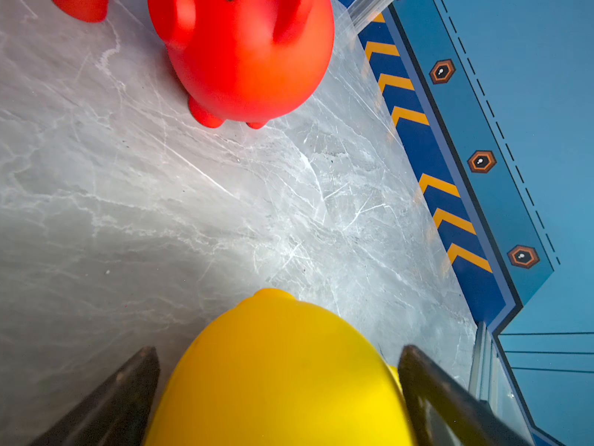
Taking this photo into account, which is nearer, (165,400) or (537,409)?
(165,400)

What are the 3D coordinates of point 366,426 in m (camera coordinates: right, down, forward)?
(0.019, 0.053, 0.071)

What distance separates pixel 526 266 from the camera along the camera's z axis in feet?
1.76

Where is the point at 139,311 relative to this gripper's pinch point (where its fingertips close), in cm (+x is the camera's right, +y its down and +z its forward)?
(-6.9, -1.0, 1.8)

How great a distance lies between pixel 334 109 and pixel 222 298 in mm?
270

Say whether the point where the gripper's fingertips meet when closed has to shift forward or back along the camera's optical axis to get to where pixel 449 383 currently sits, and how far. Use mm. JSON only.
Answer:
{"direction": "back", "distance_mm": 18}

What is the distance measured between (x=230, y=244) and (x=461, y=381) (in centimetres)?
42.9

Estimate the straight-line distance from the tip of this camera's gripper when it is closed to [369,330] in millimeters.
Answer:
180

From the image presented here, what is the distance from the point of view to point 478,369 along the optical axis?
463 millimetres

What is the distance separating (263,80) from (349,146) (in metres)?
0.21

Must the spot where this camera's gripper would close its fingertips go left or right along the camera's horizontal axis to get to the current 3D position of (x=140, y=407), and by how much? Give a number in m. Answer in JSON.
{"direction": "left", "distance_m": 0.045}

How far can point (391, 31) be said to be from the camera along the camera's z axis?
55.7cm

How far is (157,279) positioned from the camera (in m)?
0.12

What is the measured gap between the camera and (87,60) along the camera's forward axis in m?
0.12

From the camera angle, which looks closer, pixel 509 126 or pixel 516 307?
pixel 509 126

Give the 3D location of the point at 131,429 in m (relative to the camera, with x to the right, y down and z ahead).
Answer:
(-0.053, 0.061, 0.077)

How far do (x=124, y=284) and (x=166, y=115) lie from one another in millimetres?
97

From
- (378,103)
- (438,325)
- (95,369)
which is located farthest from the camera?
(378,103)

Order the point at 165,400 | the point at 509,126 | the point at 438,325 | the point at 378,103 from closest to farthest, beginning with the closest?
the point at 165,400 < the point at 438,325 < the point at 378,103 < the point at 509,126

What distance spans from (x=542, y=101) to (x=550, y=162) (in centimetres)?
10.5

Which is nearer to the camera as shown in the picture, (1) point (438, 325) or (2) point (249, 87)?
(2) point (249, 87)

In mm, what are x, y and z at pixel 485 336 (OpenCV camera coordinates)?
(393, 223, 557)

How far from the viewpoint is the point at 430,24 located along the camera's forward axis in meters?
0.53

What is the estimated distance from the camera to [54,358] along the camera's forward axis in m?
0.09

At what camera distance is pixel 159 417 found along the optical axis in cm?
7.2

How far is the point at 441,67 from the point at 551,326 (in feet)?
1.76

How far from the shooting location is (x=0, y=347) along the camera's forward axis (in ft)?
0.27
